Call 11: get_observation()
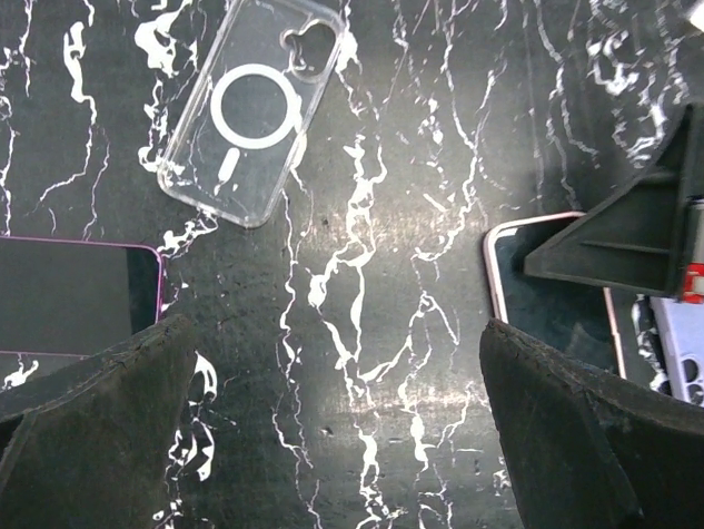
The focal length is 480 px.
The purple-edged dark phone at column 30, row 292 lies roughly 24 centimetres from the fingertips.
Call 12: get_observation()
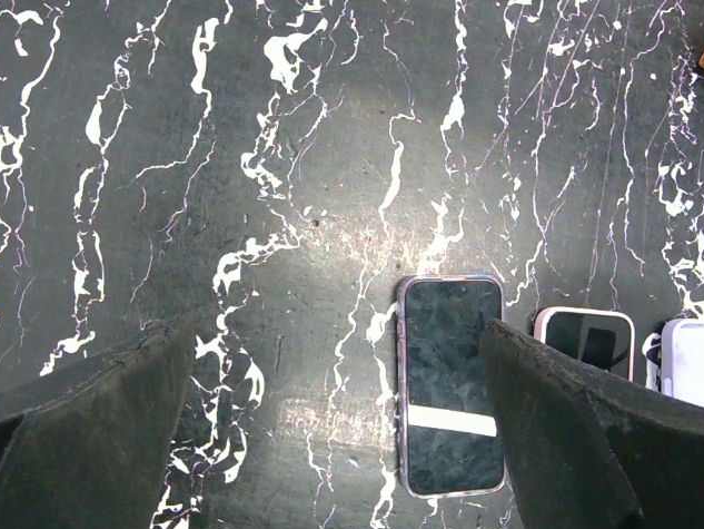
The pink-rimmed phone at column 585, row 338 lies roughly 26 centimetres from the fingertips.
